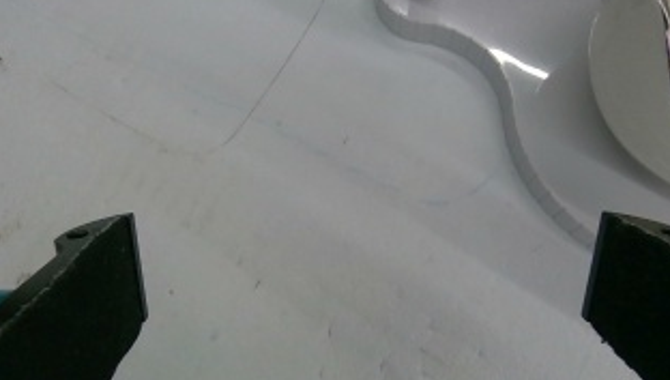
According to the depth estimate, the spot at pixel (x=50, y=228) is 9.7 inches from the camera.
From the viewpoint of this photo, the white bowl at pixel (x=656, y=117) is 6.9 inches away.
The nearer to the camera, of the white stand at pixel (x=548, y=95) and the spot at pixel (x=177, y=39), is the white stand at pixel (x=548, y=95).
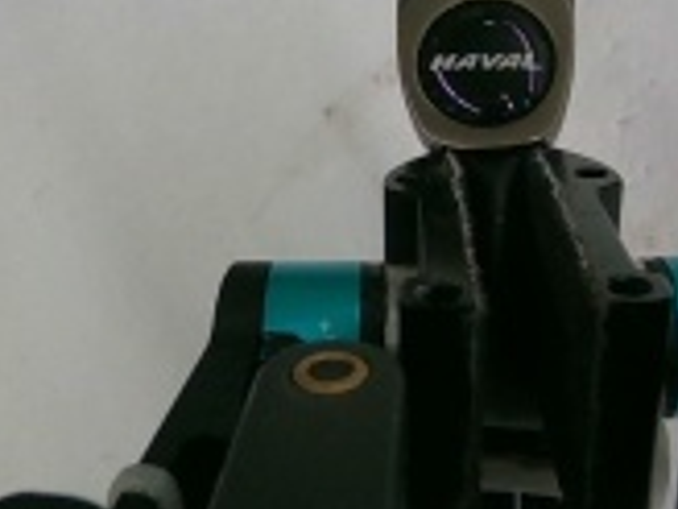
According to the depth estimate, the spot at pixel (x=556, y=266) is 3.6 inches from the camera.
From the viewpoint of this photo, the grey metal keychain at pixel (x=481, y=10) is 4.1 inches away.
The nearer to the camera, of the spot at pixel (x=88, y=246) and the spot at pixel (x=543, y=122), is the spot at pixel (x=543, y=122).
